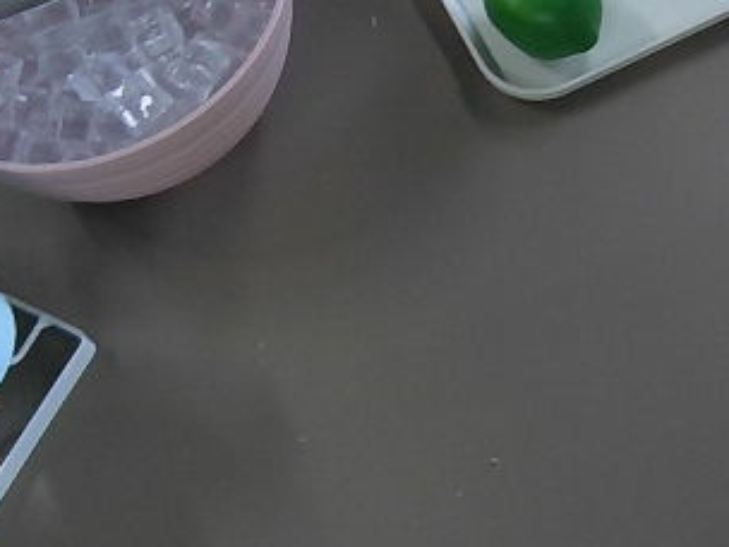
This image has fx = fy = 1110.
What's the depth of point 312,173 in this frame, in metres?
0.586 m
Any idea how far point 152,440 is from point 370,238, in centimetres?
14.4 cm
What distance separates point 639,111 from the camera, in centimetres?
56.9 cm
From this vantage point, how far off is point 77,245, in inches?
23.3 in
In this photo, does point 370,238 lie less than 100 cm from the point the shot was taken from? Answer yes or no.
Yes
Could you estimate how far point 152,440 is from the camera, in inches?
21.3 in
